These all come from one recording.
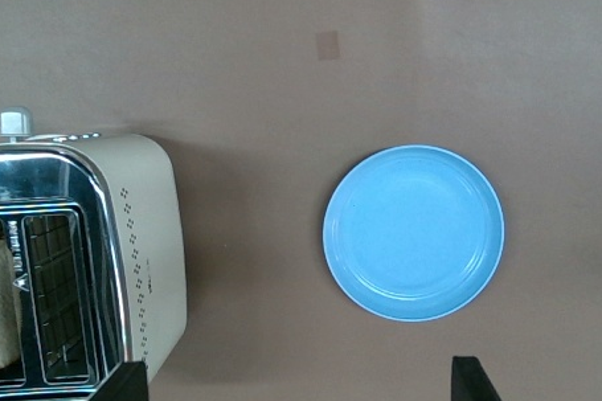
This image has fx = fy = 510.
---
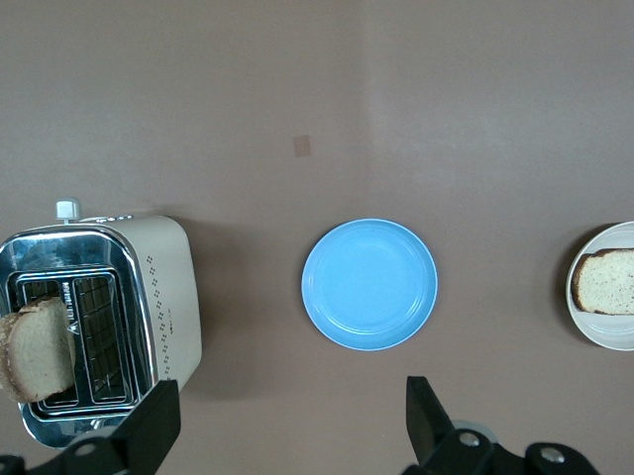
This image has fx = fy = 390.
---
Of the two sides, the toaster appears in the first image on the left.
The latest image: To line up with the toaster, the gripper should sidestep left.
